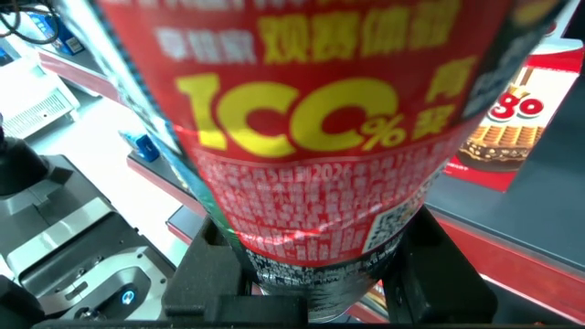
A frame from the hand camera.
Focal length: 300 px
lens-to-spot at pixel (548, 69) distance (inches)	8
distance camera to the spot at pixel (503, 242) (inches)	10
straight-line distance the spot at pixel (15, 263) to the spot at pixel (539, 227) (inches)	25
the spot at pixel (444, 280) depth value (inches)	3
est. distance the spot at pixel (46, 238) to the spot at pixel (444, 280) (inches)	22
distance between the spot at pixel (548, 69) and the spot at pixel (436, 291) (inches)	8
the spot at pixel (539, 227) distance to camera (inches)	10
